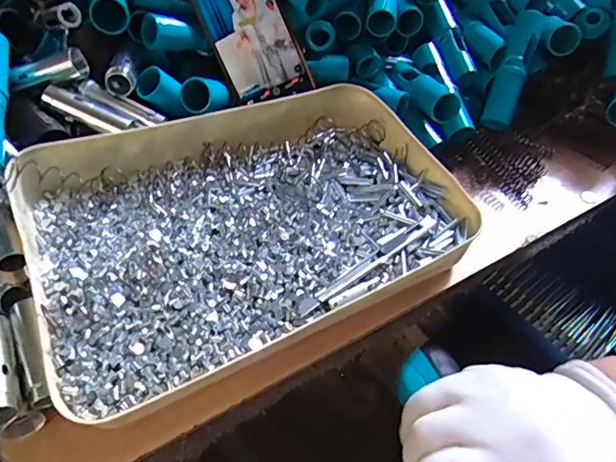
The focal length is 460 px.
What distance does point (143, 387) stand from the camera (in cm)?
27.5

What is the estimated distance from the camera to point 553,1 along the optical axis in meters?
0.51

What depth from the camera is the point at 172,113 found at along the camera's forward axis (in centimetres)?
41.0

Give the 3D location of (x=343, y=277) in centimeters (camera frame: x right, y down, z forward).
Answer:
(2.5, 3.3, 33.4)

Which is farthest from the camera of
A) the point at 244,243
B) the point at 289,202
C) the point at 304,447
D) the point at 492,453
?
the point at 304,447

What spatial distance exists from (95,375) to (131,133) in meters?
0.20

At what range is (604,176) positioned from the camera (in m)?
0.49

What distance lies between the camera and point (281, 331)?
12.06 inches

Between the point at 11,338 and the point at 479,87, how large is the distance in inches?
18.94

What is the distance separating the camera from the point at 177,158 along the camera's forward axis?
0.42m

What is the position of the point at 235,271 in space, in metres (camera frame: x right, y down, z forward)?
(-0.051, 0.028, 0.328)

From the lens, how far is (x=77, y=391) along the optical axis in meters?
0.27

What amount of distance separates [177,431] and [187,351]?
56 millimetres

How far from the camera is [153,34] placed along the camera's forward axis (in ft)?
1.33

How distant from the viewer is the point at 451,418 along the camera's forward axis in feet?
0.74

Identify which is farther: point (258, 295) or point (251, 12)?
point (251, 12)

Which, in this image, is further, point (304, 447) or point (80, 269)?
point (304, 447)

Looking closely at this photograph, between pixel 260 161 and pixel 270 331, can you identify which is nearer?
pixel 270 331

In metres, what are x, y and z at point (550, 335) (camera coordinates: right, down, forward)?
(0.328, 0.141, 0.628)

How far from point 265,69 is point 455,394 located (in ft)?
1.09

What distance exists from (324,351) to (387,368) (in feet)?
1.86

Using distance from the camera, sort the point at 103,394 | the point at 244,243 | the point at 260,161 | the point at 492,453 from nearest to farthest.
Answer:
the point at 492,453
the point at 103,394
the point at 244,243
the point at 260,161

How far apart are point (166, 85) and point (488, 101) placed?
1.073 feet
